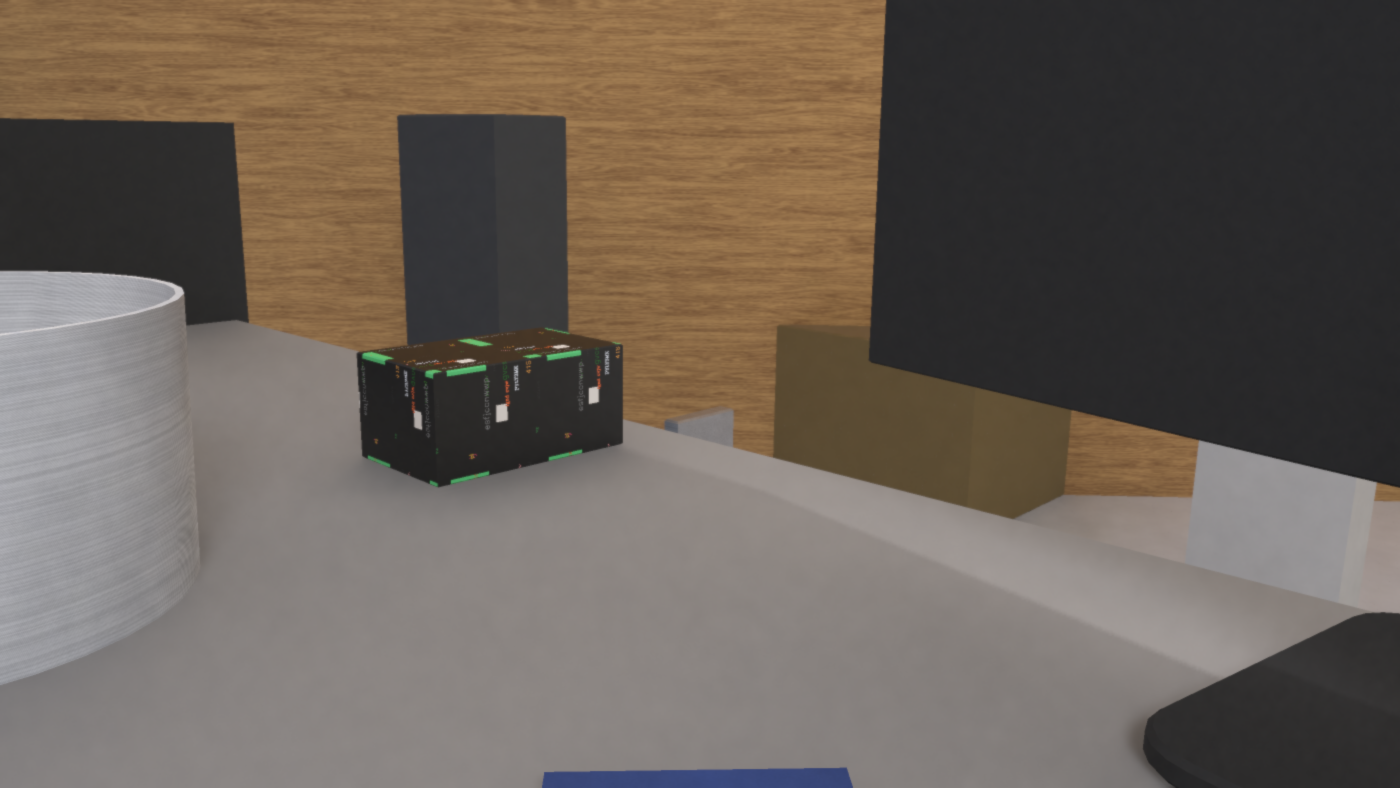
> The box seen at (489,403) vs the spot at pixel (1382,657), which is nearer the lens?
The spot at pixel (1382,657).
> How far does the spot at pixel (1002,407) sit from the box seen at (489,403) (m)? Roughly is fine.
2.3 m.
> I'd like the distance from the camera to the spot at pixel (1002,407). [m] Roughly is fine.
2.7 m.
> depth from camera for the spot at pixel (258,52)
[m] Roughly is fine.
2.9 m.
